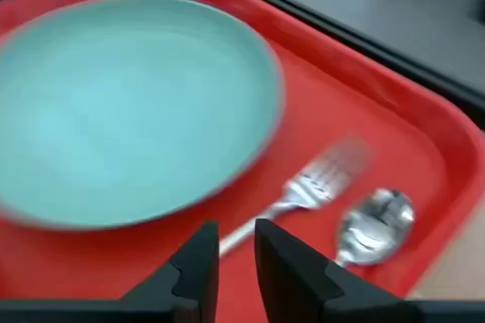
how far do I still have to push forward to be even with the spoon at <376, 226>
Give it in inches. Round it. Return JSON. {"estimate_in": 3}
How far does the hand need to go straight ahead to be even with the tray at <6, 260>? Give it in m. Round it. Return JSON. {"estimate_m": 0.08}
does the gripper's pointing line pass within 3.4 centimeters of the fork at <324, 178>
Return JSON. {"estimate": false}
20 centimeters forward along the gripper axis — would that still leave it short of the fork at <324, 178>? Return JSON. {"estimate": false}
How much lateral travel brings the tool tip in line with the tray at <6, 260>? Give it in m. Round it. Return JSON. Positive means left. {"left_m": 0.13}
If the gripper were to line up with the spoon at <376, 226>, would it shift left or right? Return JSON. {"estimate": "right"}
